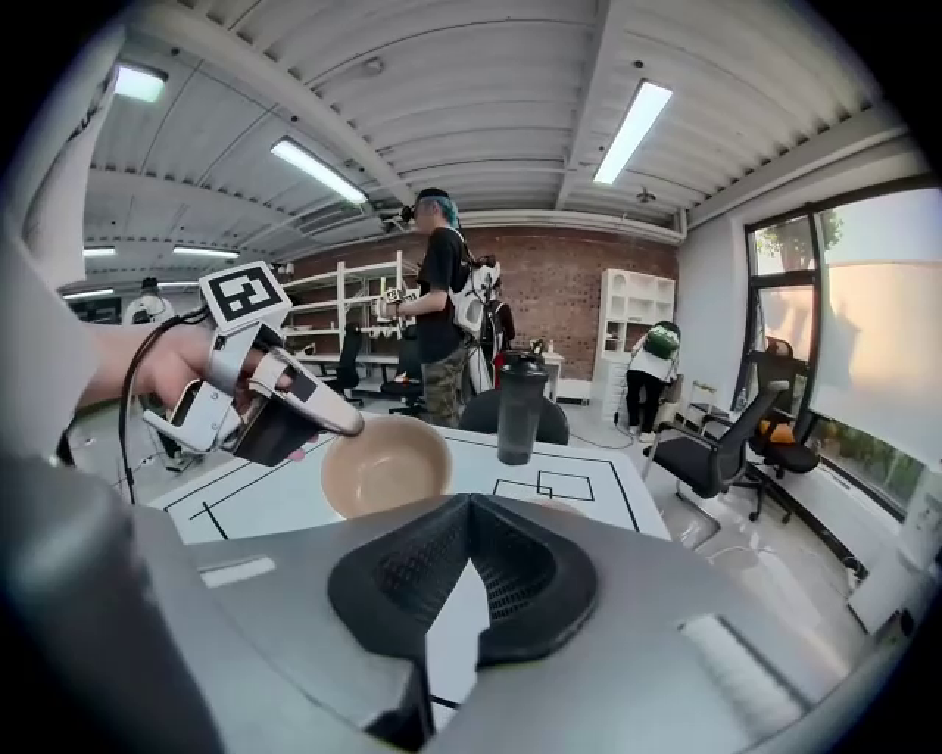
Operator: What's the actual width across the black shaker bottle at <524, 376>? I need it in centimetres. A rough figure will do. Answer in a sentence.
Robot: The real-world width of the black shaker bottle at <524, 376> is close to 7 centimetres.
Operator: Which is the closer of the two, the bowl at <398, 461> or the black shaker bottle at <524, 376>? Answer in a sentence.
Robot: Comparing how far the bowl at <398, 461> and the black shaker bottle at <524, 376> are from the camera, the nearer is the bowl.
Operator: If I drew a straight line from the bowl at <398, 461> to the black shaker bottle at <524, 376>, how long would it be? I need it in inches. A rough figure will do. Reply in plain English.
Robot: Straight-line distance, the bowl at <398, 461> to the black shaker bottle at <524, 376>: 9 inches.
